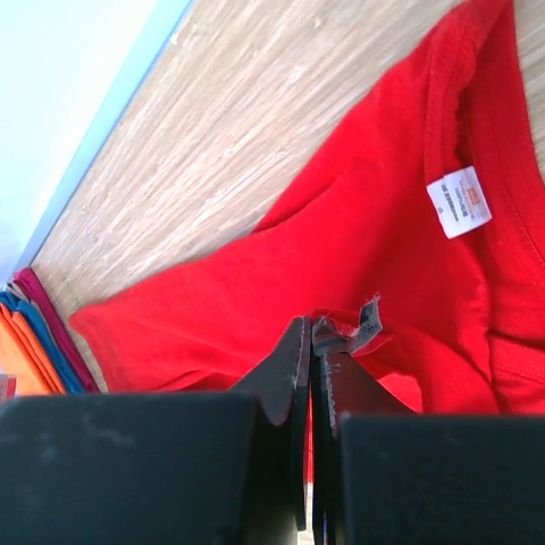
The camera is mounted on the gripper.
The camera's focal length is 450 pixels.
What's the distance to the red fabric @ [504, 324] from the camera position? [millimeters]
219 millimeters from the camera.

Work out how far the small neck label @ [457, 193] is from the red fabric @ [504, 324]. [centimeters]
Roughly 7 centimeters.

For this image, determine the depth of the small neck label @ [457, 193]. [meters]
That's 0.19 meters.

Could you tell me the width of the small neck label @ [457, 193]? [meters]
I'd estimate 0.02 meters.

